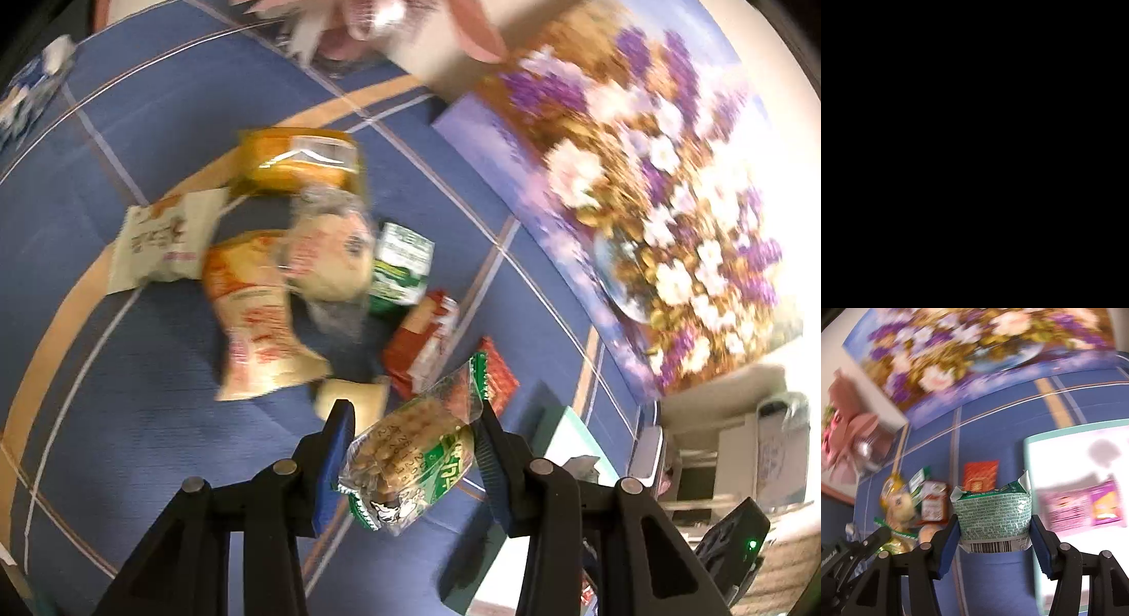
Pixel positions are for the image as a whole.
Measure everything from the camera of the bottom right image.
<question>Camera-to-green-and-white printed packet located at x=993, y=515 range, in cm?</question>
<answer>10.8</answer>
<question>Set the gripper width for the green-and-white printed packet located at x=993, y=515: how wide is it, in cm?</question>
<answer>5.6</answer>
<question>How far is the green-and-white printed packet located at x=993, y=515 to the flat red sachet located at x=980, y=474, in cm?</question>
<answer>13.4</answer>
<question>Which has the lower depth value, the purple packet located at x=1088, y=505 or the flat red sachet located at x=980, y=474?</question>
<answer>purple packet</answer>
